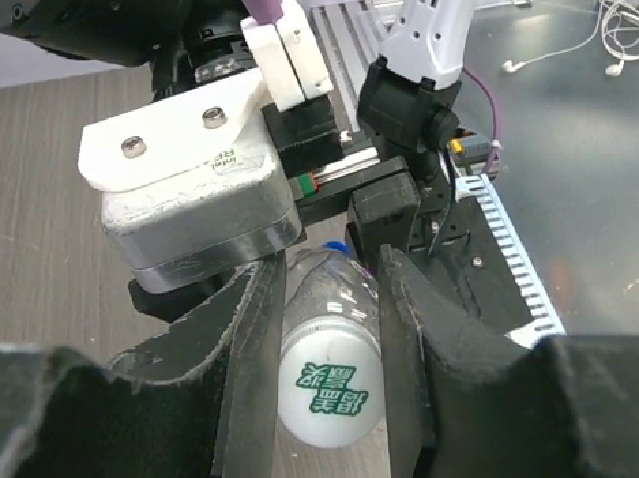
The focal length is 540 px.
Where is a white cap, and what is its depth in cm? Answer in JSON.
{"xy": [330, 396], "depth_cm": 12.6}
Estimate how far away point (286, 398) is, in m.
0.13
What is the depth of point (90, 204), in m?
0.57
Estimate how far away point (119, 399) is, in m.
0.04
